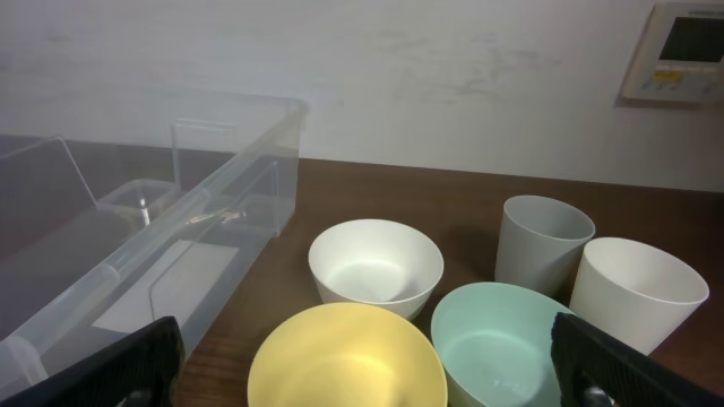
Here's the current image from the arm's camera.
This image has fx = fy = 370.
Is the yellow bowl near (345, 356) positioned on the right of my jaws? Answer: No.
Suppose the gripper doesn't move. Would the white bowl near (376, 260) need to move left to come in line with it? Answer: Yes.
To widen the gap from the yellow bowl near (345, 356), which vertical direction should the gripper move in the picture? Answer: Up.
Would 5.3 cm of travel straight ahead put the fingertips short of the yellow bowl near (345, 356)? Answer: Yes.
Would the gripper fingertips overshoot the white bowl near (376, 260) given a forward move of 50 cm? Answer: Yes.
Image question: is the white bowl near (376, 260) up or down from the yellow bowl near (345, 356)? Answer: Up.
